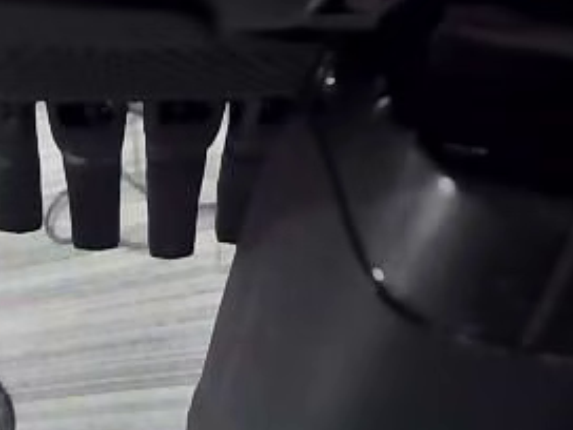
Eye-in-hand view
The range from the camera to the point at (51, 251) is 77.1 cm.
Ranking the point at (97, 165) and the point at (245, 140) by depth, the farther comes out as the point at (97, 165).
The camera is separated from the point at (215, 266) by 69.8 cm.
